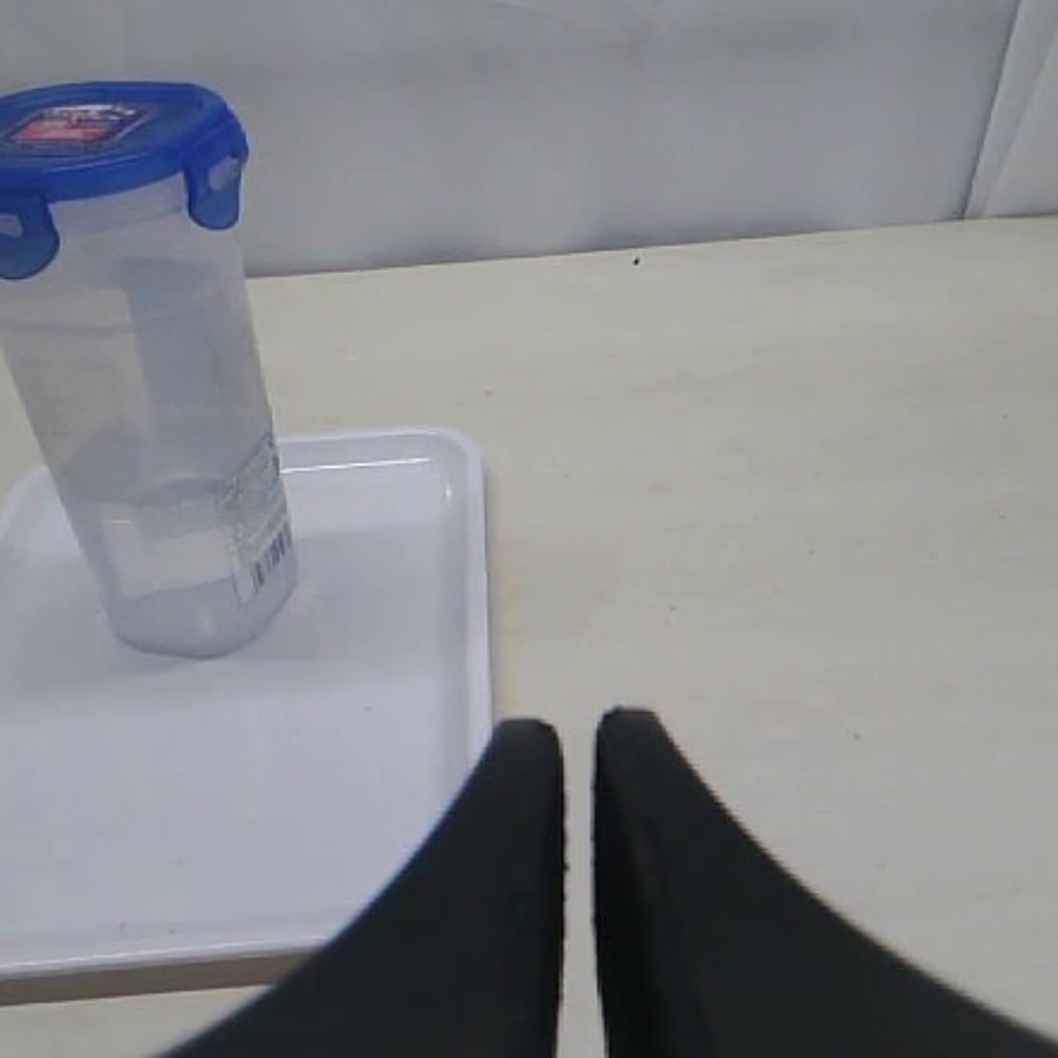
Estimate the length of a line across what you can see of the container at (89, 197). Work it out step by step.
Actual span: about 18.5 cm
Edges: (52, 90), (276, 612)
Apparent span = sqrt((276 - 52)^2 + (612 - 90)^2) = 568 px
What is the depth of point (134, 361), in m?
0.343
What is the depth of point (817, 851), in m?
0.336
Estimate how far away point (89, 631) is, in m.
0.435
